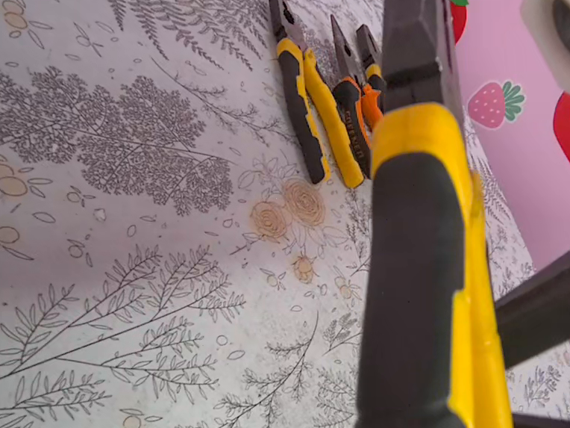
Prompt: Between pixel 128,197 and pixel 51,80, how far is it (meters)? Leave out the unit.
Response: 0.065

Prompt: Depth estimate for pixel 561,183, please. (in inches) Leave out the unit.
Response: 23.8

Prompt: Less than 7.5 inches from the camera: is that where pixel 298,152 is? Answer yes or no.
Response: No

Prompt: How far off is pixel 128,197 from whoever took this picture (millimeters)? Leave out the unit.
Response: 295

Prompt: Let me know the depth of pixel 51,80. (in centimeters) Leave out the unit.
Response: 30.4

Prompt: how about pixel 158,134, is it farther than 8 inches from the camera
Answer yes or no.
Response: Yes

